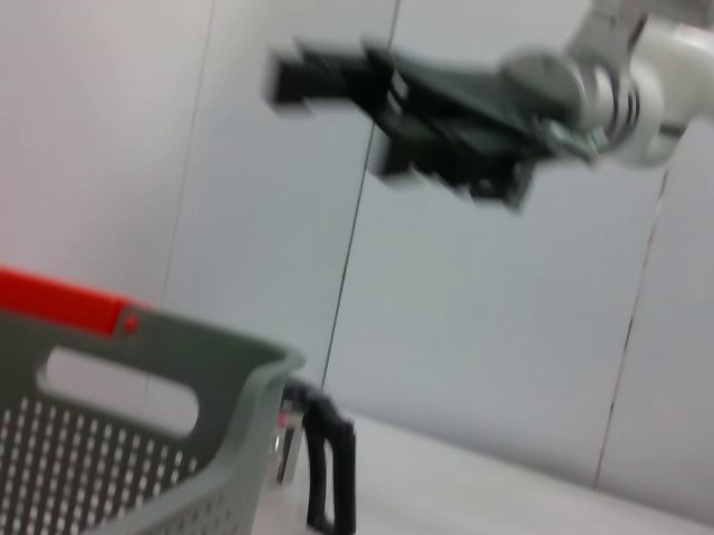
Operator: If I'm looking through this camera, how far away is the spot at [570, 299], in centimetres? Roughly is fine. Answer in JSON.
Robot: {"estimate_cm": 87}
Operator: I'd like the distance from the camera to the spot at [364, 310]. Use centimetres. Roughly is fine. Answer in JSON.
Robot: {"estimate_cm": 96}
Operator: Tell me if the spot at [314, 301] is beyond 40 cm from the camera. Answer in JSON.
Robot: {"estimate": true}
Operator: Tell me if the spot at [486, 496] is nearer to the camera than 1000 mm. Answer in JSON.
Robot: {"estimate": true}
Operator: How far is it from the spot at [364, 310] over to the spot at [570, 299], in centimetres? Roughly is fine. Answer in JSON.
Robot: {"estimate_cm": 28}
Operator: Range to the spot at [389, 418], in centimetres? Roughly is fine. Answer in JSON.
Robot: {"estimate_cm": 95}
